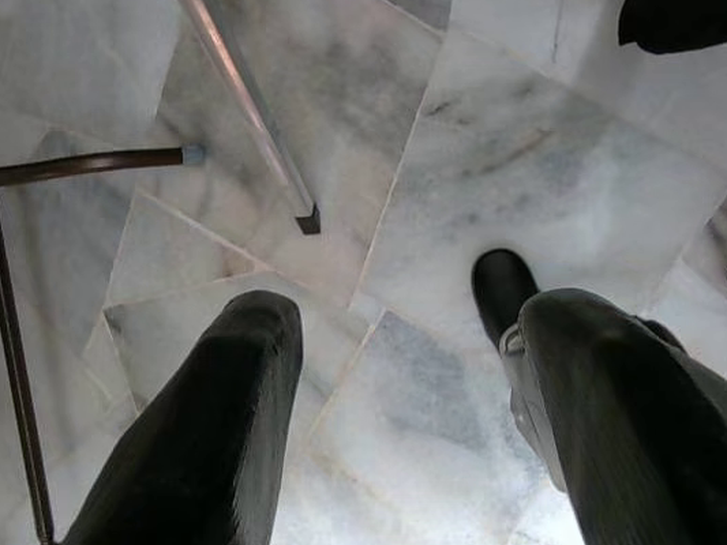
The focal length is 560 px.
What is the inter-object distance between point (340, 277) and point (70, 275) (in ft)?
1.207

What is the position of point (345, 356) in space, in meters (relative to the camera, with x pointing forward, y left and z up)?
(0.674, 0.021, -0.102)

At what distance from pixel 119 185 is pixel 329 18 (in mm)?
335

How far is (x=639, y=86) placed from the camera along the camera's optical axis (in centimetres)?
59.3

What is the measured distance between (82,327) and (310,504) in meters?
0.382

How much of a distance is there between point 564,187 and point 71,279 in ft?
2.075

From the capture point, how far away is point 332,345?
2.220 feet

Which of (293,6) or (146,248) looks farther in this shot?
(146,248)

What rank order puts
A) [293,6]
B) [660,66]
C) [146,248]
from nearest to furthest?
[660,66] < [293,6] < [146,248]

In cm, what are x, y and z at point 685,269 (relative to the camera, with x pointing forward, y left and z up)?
(59.8, -35.5, 0.4)

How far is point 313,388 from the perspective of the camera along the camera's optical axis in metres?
0.686

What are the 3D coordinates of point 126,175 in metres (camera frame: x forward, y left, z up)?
(0.713, 0.300, 0.123)

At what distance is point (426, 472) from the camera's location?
0.667m

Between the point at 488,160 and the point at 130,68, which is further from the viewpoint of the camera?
the point at 130,68

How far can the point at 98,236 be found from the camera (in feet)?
2.389

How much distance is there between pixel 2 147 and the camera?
750mm

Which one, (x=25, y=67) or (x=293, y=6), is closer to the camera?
(x=293, y=6)

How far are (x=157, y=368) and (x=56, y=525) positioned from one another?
30.0cm

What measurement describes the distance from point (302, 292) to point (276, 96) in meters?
0.235

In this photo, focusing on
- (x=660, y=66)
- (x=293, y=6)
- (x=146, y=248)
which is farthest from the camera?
(x=146, y=248)

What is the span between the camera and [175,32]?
684mm

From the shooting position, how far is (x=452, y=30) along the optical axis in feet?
2.037

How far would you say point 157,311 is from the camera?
722 mm
